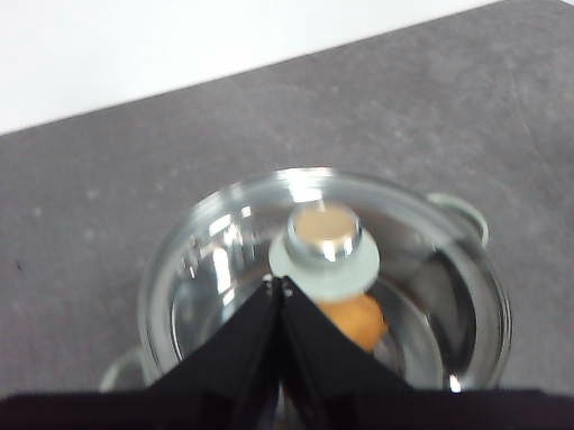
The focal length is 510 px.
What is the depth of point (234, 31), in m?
0.827
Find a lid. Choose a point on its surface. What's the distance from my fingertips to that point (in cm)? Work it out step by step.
Where the fingertips would meet: pixel (277, 293), depth ≈ 13.3 cm
Lid: pixel (348, 235), depth ≈ 30.4 cm
Forward = object depth − fingertip depth = 30.4 − 13.3 = 17.1 cm
Right of the fingertips ≈ 4.2 cm
Down from the fingertips ≈ 0.0 cm
Distance = √(forward² + right² + down²) = √(17.1² + 4.2² + 0.0²) = 17.6 cm
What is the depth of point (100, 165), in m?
0.688
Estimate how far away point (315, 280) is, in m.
0.314
